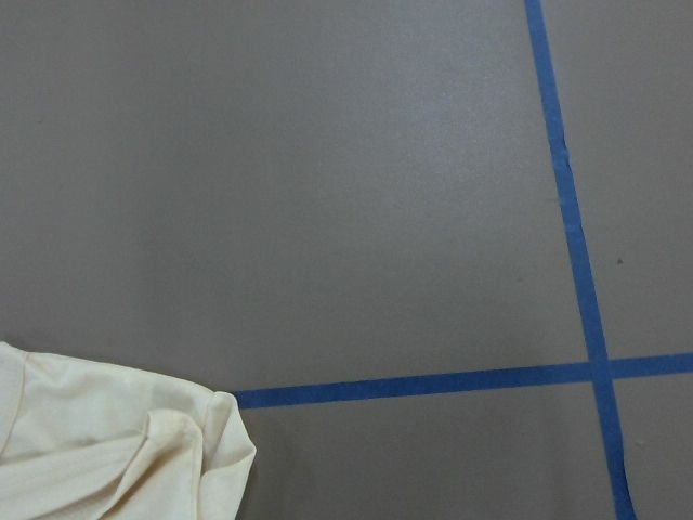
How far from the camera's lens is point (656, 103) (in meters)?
0.29

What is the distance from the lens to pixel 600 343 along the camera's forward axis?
26.8 cm

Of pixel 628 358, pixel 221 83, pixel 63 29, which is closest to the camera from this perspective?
pixel 628 358

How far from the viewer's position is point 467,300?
0.28m

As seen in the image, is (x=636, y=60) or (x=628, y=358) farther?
(x=636, y=60)

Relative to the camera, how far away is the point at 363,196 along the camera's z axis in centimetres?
29.8

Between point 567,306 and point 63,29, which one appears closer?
point 567,306

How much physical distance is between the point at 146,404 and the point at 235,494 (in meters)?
0.07

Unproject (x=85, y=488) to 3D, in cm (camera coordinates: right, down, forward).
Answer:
(-14.2, 12.4, 27.0)

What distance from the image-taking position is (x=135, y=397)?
0.28 meters

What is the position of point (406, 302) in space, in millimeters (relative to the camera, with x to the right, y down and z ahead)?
(33, 25, 282)

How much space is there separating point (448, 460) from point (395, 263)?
109mm

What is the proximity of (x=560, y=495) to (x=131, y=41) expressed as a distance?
0.38 meters

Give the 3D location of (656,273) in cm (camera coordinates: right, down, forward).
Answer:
(16.9, 0.8, 27.3)

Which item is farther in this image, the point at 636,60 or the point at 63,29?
the point at 63,29

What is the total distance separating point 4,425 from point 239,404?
0.436 ft

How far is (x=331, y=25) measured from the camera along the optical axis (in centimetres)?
32.7

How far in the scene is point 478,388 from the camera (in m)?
0.27

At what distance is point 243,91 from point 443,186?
14.2 cm

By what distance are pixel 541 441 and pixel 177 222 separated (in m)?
0.24

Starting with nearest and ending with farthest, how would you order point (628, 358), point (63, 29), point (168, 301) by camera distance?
point (628, 358) < point (168, 301) < point (63, 29)

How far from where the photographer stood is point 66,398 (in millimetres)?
280

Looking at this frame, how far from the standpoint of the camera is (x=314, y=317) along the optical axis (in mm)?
284
